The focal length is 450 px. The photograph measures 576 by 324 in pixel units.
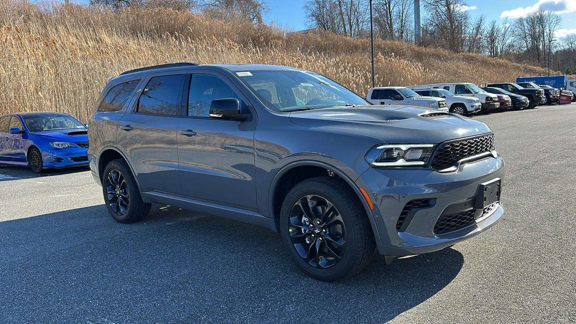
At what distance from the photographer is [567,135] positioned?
12742mm

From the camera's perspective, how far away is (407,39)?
2783 inches

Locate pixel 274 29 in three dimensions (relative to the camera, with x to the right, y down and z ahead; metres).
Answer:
(-0.95, -9.63, 32.44)

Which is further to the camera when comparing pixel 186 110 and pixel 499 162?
pixel 186 110

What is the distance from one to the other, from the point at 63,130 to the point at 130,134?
24.5 feet

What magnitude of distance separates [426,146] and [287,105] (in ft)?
4.82

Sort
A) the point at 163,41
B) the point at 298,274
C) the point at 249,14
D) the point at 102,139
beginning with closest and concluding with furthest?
the point at 298,274, the point at 102,139, the point at 163,41, the point at 249,14

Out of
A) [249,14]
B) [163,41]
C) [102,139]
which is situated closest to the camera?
[102,139]

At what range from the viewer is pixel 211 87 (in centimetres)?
449

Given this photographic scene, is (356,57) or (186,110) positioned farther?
(356,57)

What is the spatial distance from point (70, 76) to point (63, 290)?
14.3 m

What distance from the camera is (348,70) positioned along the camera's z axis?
27.6 meters

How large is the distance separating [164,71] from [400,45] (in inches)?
1794

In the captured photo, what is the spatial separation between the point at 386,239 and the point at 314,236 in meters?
0.64

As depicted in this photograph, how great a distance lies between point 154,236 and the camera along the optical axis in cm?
495

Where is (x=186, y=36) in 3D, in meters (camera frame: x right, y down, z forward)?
(-5.72, -7.06, 25.23)

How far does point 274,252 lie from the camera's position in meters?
4.25

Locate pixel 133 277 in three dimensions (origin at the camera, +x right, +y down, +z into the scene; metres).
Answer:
(-1.31, 0.98, 3.79)

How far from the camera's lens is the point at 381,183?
307 cm

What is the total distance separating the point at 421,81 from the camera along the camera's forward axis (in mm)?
31234

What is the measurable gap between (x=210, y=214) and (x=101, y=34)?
1812 cm

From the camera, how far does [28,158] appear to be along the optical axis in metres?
11.1

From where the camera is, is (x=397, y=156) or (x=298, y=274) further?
(x=298, y=274)
